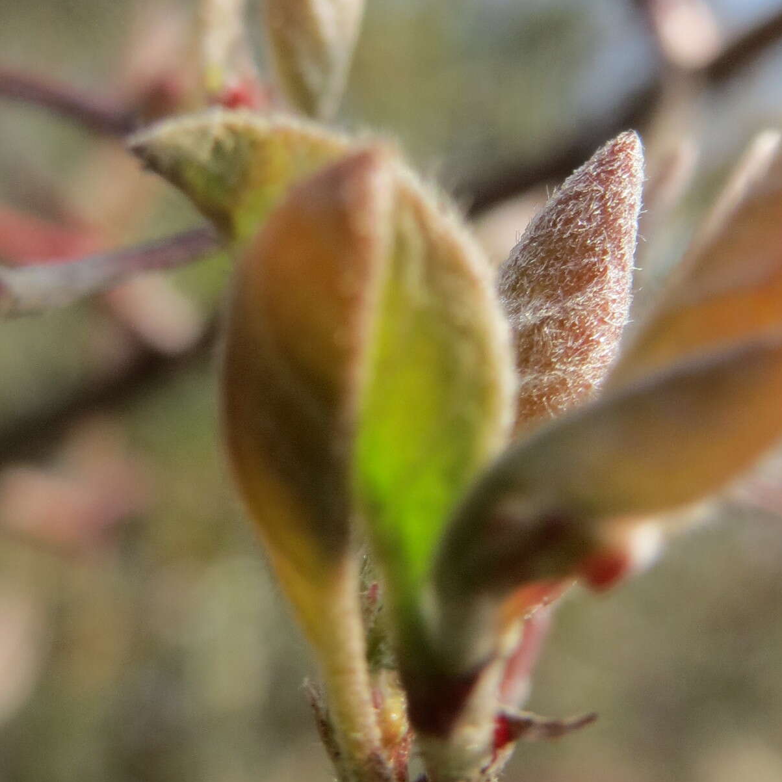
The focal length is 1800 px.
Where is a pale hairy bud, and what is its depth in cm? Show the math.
Position in the image: (574, 281)
Opposite edges: (535, 421), (626, 132)
Span in the image = √((626 − 535)² + (421 − 132)²) = 303 px
Actual span ≈ 1.1 cm
Distance from the camera = focal length × actual span ÷ span in the image = 1800 × 1.1 ÷ 303 = 6.5 cm
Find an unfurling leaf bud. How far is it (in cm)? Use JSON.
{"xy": [314, 423], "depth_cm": 4.7}
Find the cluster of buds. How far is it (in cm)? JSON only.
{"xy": [506, 385], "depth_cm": 4.9}
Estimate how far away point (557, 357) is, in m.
0.061
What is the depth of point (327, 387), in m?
0.046
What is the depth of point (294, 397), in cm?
4.7
